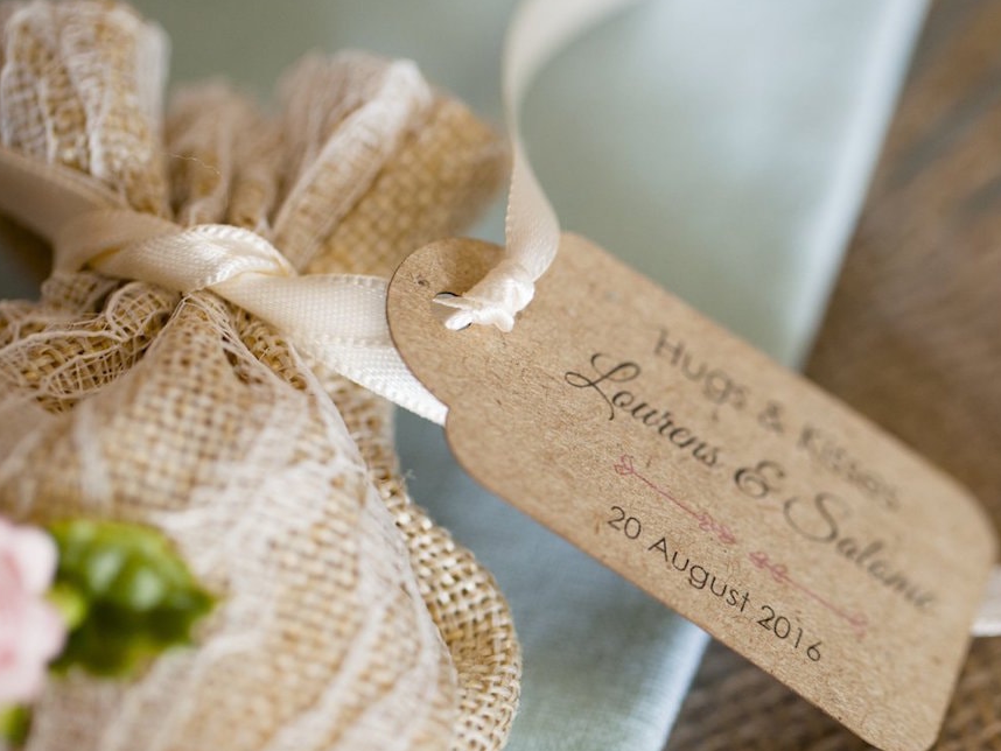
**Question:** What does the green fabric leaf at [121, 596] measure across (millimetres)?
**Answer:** 13

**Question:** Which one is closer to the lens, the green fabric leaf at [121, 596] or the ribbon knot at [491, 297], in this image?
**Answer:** green fabric leaf

